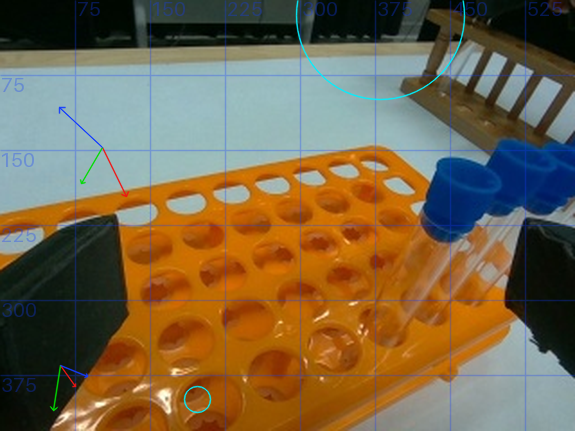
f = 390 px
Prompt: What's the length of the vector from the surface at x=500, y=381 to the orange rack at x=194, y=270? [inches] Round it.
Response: 6

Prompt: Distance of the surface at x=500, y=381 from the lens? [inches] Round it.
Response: 8

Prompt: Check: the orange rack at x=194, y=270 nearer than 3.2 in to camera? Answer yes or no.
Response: No.

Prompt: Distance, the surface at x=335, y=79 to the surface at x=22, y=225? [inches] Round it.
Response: 14

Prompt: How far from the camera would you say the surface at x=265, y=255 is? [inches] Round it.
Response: 7

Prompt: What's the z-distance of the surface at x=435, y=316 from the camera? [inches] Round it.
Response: 6

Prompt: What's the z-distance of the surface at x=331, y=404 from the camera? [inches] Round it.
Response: 5

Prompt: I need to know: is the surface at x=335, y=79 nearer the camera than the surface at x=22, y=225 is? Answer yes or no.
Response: No.

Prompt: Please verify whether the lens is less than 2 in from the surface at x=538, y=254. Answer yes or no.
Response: No.

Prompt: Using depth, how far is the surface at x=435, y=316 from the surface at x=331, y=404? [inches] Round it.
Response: 2

